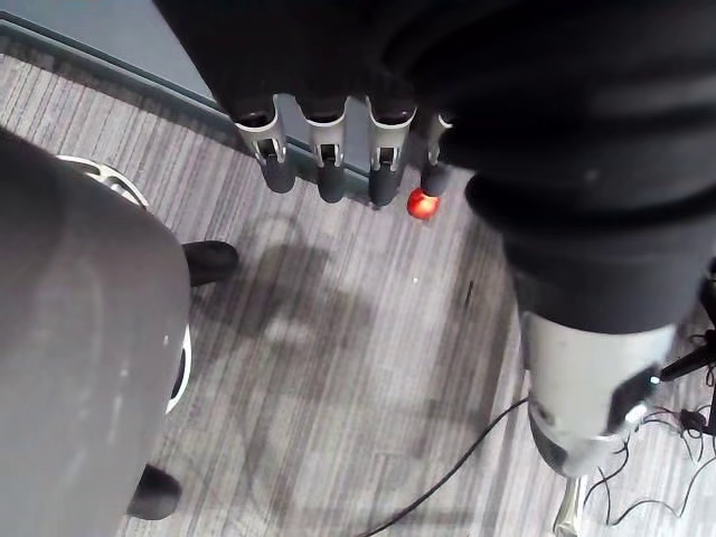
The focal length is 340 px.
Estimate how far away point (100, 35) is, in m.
0.40
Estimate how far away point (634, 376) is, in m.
0.09
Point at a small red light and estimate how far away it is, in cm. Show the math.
Location: (423, 206)
Edge pixels: (408, 198), (435, 211)
Size in pixels = √((435 − 408)² + (211 − 198)²) = 30 px
Real size ≈ 6.1 cm
Distance from the camera = focal length × real size / size in pixels = 340 × 6.1 / 30 = 69.1 cm
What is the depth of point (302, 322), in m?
0.63
